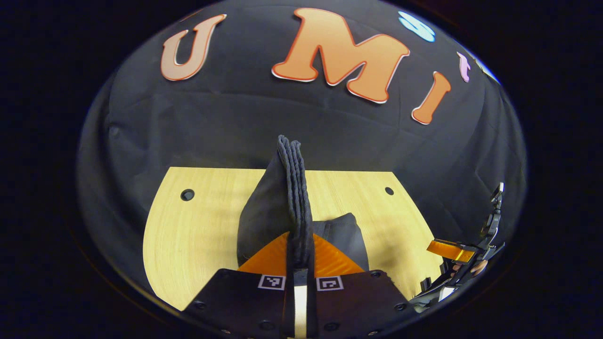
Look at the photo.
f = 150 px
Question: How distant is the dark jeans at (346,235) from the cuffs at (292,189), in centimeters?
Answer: 30.2 centimeters

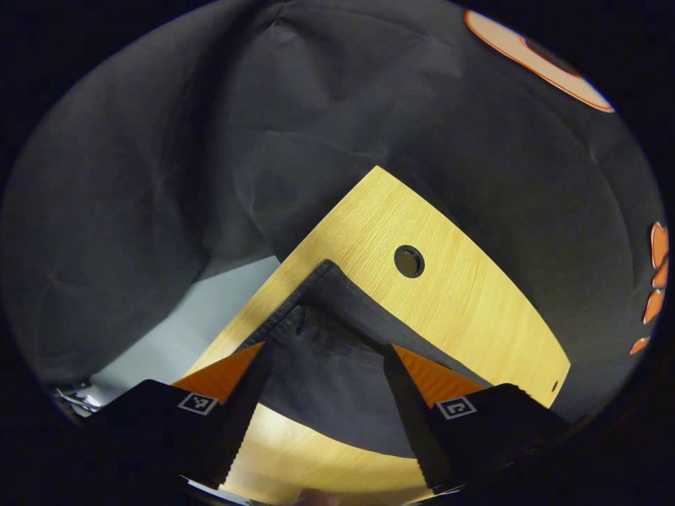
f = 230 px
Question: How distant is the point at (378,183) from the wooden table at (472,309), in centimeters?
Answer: 28.5 centimeters

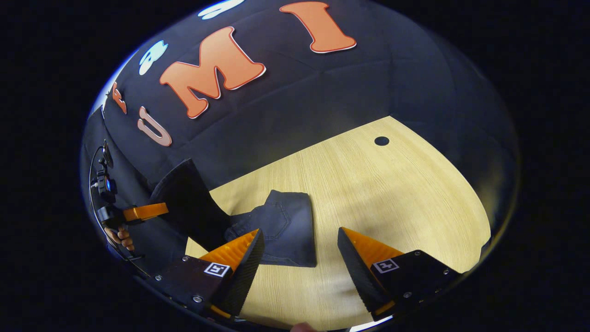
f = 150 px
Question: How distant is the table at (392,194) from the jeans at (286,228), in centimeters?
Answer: 27.5 centimeters

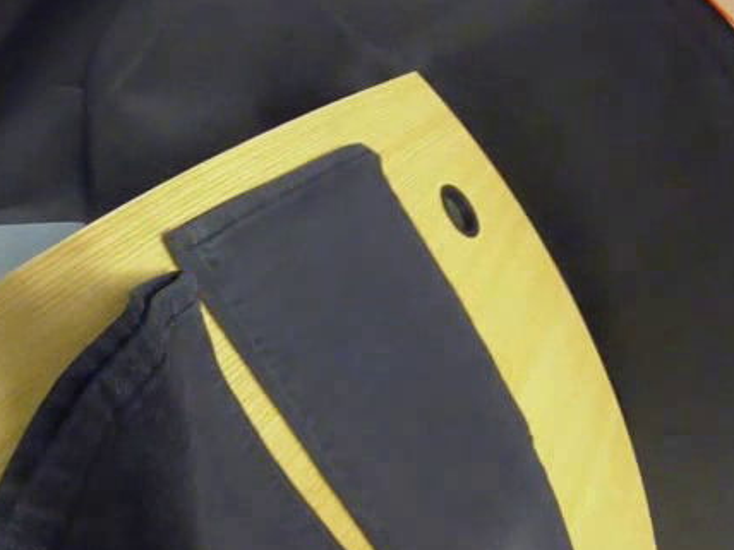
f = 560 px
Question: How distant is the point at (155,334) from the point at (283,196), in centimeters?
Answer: 12.6 centimeters

